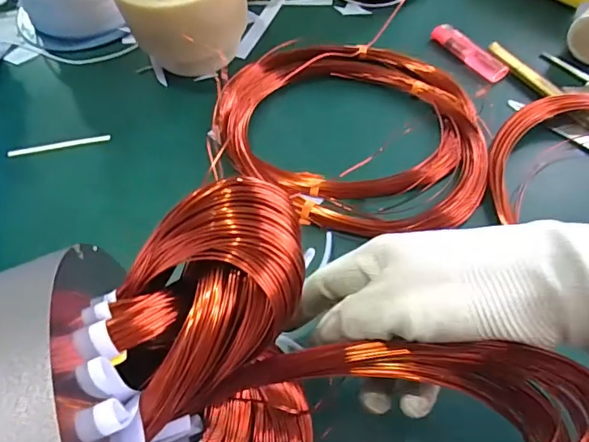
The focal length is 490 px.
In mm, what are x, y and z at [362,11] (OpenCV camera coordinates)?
(67, -206, 478)

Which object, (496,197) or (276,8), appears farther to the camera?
(276,8)

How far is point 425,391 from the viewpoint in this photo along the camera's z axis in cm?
23.6

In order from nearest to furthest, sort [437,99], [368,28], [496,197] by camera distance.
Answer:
[496,197], [437,99], [368,28]

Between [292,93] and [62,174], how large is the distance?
0.21 meters

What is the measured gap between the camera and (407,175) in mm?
374

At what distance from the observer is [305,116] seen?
0.42 metres

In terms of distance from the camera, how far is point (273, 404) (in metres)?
0.24

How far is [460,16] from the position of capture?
0.47 meters

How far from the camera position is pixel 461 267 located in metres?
0.20

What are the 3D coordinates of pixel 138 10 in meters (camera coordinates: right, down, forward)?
(-0.122, -0.164, 0.381)

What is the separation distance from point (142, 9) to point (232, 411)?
0.999 feet

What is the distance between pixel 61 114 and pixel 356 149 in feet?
0.88

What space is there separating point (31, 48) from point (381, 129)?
1.188 ft

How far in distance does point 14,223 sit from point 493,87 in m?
0.41

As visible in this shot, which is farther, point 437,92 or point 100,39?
point 100,39

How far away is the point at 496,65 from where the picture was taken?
1.386 ft

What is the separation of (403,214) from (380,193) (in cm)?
2.8

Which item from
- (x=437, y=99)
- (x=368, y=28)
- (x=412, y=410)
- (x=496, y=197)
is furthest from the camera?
(x=368, y=28)

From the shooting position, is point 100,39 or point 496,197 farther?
point 100,39

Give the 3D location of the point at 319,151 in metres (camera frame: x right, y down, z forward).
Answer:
(0.021, -0.057, 0.400)

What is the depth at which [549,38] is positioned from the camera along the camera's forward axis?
1.454ft

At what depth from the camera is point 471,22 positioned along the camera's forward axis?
1.527ft
